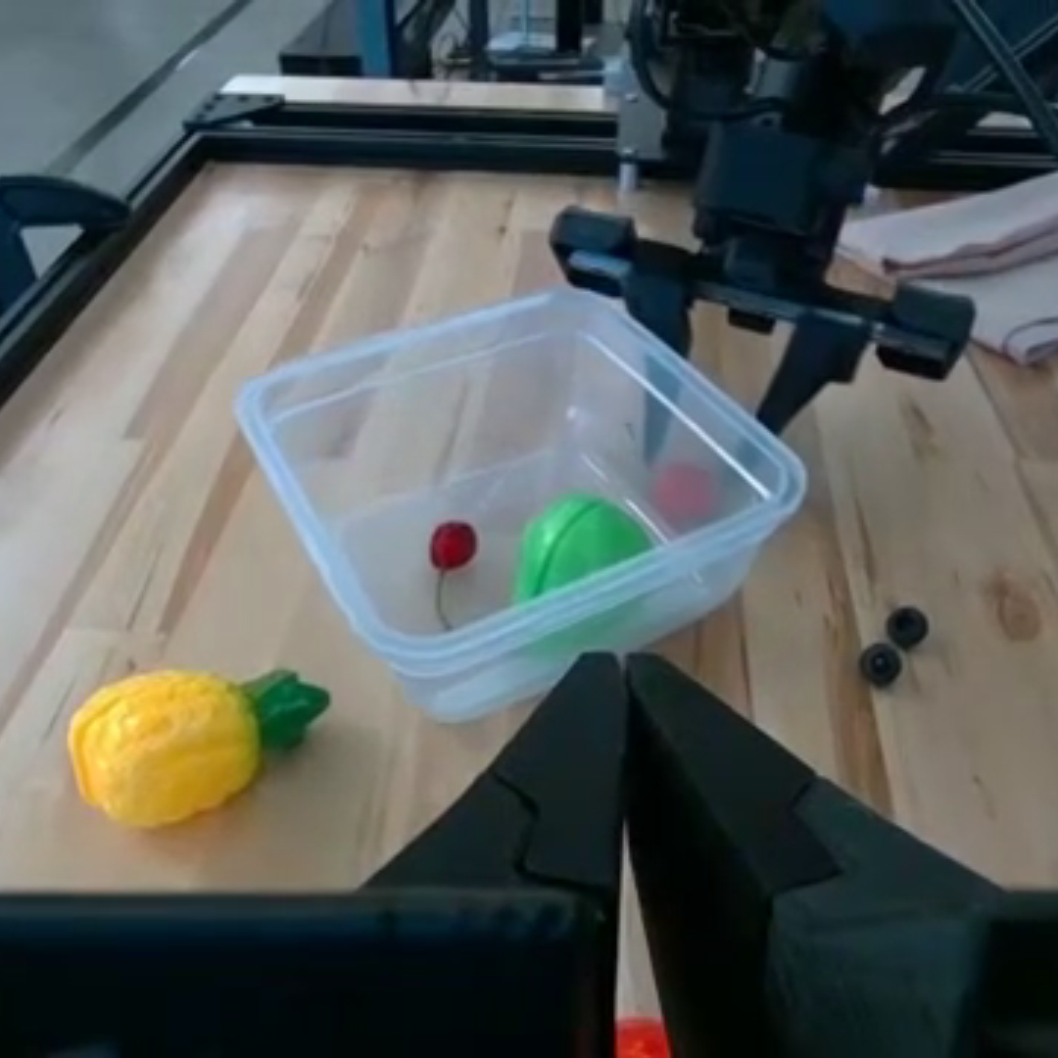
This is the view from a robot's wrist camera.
<question>A list of the two items meant to run from left to right was accidentally written right to left. Which item heads that mistaken list, the tiny red cherry at 456,539 or the yellow fruit at 174,733?
a: the yellow fruit b: the tiny red cherry</question>
<answer>b</answer>
<question>If this photo were flipped left-to-right, would the tiny red cherry at 456,539 be to the right or left of the yellow fruit at 174,733?
a: right b: left</question>
<answer>b</answer>
